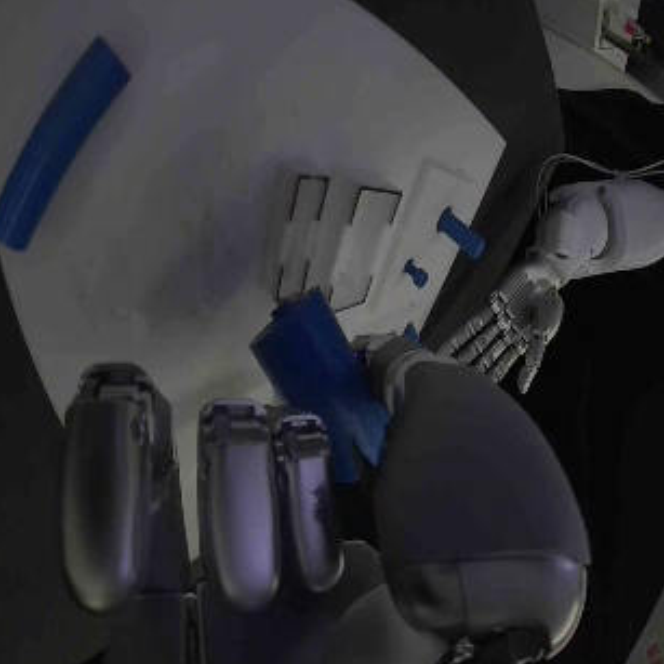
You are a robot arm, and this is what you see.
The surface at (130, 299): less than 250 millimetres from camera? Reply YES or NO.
YES

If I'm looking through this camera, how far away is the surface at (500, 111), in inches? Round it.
9

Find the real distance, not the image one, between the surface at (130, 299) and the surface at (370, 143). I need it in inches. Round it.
5

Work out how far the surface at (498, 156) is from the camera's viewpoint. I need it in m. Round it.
0.28

